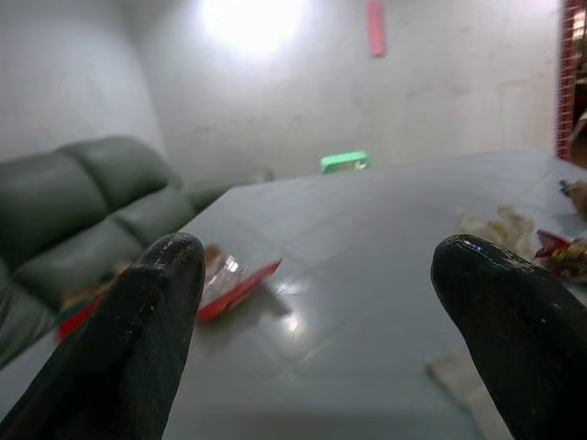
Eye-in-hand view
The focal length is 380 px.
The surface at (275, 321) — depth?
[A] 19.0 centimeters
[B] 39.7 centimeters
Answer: B
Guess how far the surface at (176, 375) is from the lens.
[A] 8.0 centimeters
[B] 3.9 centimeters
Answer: A
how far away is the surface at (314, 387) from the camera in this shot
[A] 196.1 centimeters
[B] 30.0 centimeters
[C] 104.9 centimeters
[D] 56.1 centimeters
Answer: B
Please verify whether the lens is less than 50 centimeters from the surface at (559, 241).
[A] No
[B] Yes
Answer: B
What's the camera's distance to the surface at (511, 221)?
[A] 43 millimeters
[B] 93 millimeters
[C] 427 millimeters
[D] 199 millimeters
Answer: C
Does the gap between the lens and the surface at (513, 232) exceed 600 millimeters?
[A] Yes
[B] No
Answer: B
